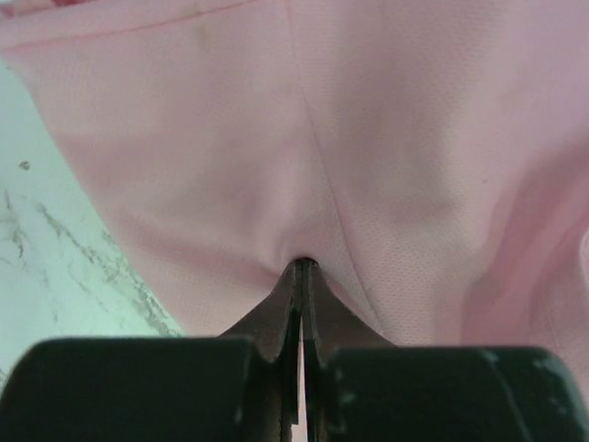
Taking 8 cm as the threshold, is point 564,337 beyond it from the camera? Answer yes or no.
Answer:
yes
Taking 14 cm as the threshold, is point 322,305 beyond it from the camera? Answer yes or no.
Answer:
no
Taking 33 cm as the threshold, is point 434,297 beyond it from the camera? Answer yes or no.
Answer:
no
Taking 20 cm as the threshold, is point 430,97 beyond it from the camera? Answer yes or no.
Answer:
no
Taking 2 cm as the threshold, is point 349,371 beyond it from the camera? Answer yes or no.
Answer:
yes
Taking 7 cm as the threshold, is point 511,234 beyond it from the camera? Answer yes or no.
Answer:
yes
